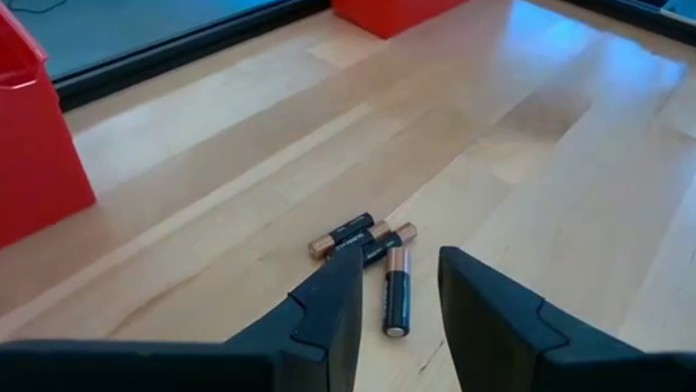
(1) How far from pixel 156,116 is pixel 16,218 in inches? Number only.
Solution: 5.0
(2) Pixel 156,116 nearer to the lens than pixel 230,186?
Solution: Nope.
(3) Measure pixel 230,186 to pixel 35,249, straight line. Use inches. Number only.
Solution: 4.6
